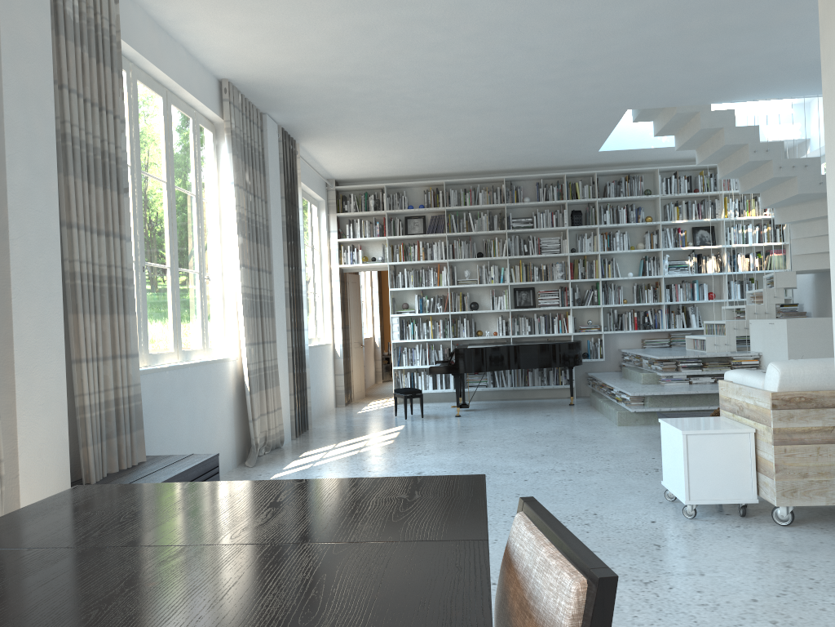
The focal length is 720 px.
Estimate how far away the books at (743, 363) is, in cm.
799.3
